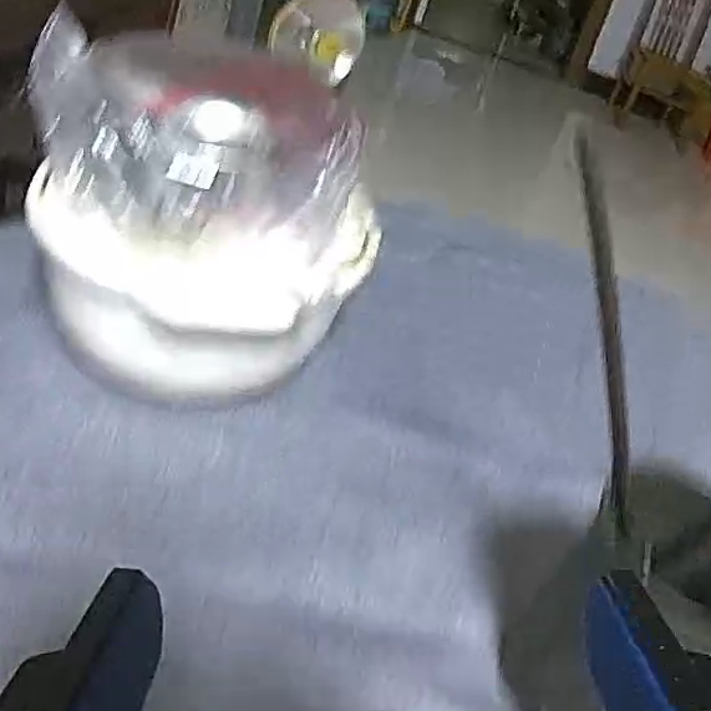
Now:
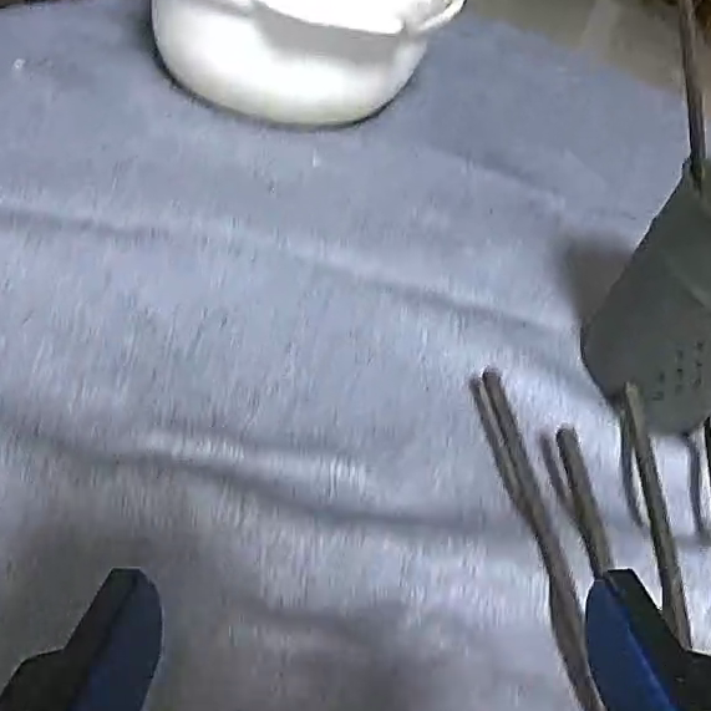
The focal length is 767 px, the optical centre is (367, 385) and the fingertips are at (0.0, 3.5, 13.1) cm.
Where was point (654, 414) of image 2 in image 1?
out of view
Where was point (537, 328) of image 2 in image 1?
[450, 643]
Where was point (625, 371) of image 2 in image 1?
[543, 693]
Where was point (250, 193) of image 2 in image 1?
[144, 502]
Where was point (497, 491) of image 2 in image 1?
out of view
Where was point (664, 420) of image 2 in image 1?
out of view
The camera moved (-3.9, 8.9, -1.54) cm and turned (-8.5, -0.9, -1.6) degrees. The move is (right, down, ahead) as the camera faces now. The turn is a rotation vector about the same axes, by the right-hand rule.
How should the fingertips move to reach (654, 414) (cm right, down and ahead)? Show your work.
In image 1: out of view, so can't triangulate
Depth ≈ 31.2 cm
Right of the camera ≈ 12.3 cm
Down from the camera ≈ 1.2 cm
From the fingertips = (right, down, depth) - fingertips = (12.3, 1.2, 31.2) - (0.0, 3.5, 13.1) = (12.3, -2.3, 18.1) cm
Between the fingers? no
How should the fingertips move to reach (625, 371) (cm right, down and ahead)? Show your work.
In image 1: (543, 693)
Lens distortion: too large to triangulate
Depth ≈ 31.1 cm
Right of the camera ≈ 10.9 cm
Down from the camera ≈ -0.6 cm
From the fingertips = (right, down, depth) - fingertips = (10.9, -0.6, 31.1) - (0.0, 3.5, 13.1) = (10.9, -4.1, 18.0) cm
Between the fingers? no
